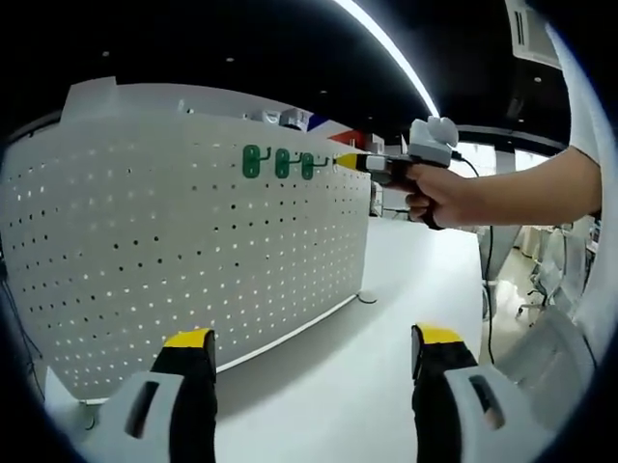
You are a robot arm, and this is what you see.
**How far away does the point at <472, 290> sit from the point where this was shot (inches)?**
19.6 inches

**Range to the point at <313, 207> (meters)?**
0.350 meters

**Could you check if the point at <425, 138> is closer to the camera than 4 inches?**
Nope

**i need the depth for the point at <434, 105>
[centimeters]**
245.5 centimeters

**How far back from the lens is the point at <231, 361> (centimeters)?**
27.5 centimeters

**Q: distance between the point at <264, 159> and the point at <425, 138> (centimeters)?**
22.5 centimeters

